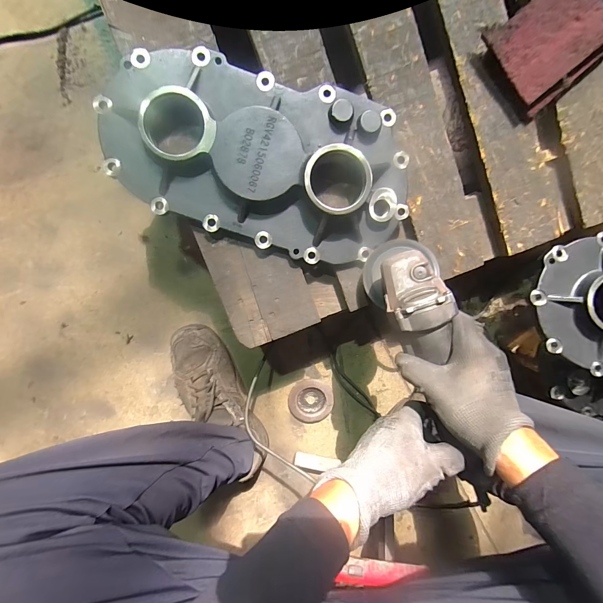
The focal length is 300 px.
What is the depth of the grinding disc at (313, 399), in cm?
59.5
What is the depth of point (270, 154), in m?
0.368
